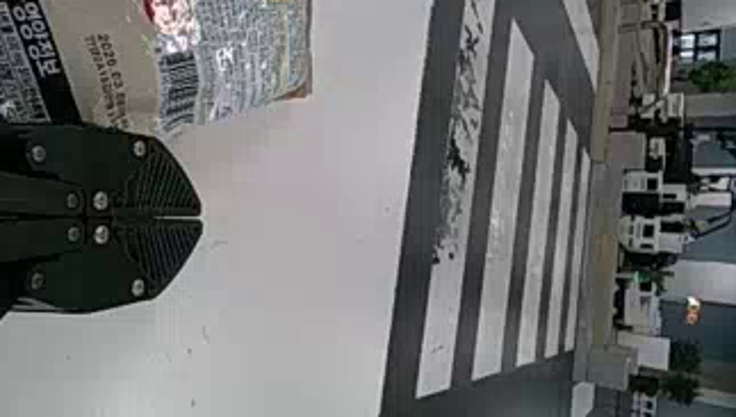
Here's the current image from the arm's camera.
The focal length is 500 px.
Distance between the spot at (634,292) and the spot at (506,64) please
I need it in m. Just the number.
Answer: 6.45
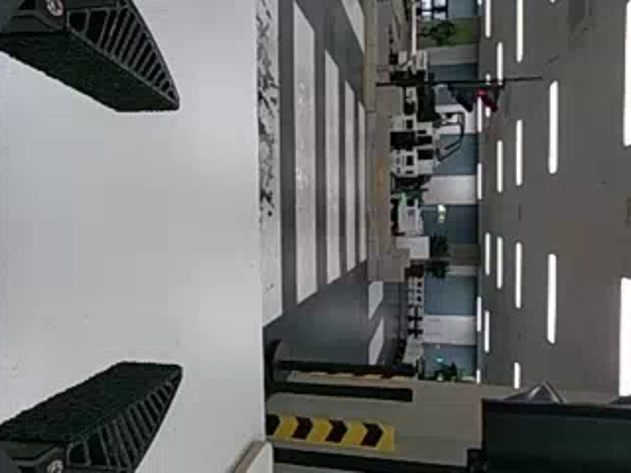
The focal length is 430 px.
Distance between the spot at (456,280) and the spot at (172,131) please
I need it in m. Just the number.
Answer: 13.11
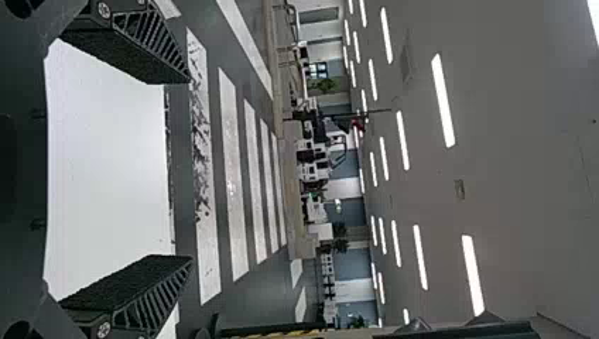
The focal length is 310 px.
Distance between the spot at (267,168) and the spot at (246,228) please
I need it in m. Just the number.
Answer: 1.77
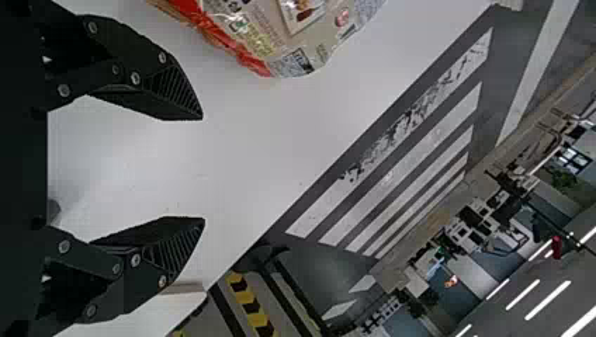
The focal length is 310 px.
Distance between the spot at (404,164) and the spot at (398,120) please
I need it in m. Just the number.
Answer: 0.90
